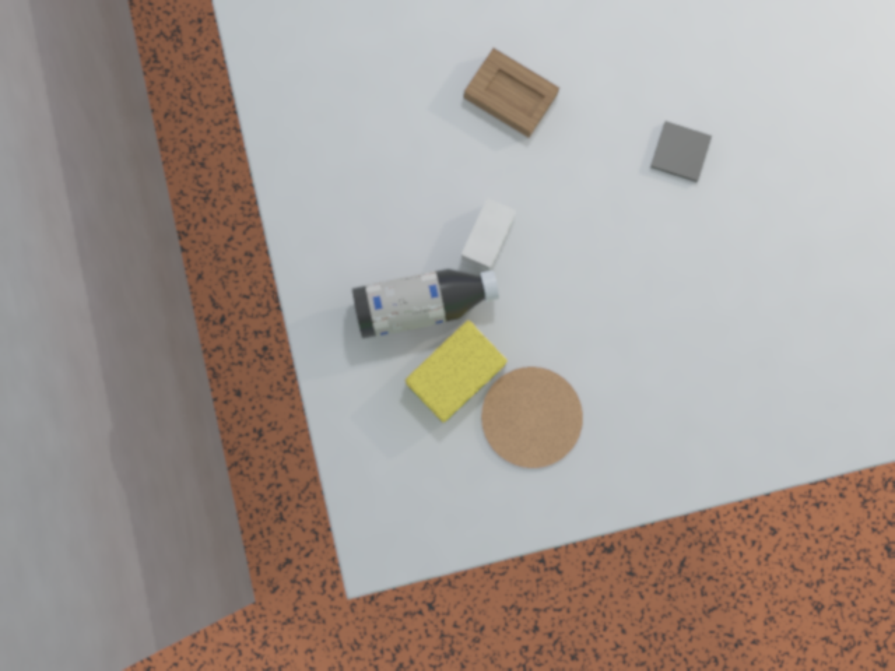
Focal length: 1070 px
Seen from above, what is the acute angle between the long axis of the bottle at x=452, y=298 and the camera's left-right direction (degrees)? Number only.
12
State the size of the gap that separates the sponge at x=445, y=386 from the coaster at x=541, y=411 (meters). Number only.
0.005
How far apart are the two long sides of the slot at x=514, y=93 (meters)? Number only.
0.030
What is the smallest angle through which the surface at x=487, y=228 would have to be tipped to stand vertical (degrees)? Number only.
90
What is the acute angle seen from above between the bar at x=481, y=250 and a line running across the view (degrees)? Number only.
66
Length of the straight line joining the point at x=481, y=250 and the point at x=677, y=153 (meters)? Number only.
0.238
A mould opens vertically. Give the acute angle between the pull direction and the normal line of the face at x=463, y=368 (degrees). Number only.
0
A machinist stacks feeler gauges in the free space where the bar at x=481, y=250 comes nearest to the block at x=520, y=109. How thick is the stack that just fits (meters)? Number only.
0.085
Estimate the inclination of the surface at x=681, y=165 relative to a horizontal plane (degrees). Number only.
1
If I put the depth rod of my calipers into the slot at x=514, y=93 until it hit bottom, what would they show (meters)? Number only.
0.005
